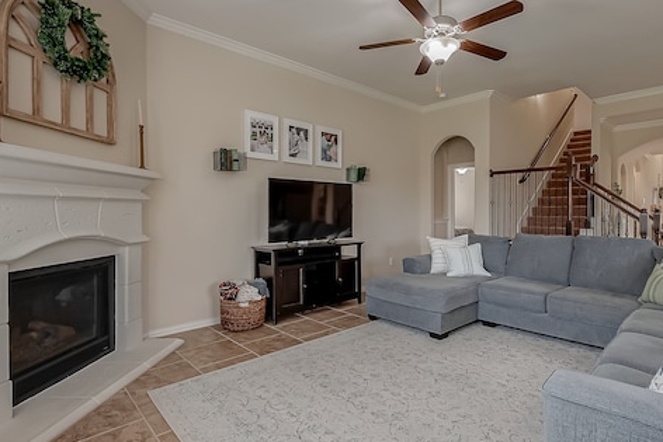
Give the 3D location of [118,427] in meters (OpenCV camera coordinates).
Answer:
(-1.13, 1.11, 2.19)

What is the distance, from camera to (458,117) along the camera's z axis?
5858 mm

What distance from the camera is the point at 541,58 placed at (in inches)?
166

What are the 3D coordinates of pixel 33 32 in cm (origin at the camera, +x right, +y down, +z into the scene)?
(-179, -114, 249)

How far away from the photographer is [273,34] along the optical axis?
12.7 ft

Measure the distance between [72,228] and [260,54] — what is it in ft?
8.69

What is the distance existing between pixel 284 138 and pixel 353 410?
3.15 metres

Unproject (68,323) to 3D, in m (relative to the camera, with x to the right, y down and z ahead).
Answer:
(-1.78, 0.70, 2.81)

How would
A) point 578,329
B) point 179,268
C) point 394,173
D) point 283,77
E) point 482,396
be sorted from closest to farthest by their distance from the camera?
1. point 482,396
2. point 578,329
3. point 179,268
4. point 283,77
5. point 394,173

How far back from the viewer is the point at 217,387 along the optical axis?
2.60 meters

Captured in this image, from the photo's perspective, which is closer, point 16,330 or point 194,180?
point 16,330

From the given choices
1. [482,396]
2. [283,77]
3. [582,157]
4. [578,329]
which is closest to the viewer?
[482,396]

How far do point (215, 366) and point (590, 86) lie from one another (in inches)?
228

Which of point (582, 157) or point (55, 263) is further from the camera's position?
point (582, 157)

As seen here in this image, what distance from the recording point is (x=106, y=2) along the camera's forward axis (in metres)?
3.09

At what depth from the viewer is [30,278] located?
2.48m

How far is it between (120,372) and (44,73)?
2.01 metres

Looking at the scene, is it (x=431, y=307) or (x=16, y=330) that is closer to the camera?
(x=16, y=330)

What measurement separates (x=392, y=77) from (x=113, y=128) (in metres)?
3.31

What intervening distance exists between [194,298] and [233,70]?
2.36m

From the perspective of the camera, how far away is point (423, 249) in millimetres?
6380

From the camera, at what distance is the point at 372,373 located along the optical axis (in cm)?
273

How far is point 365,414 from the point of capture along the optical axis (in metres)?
2.20
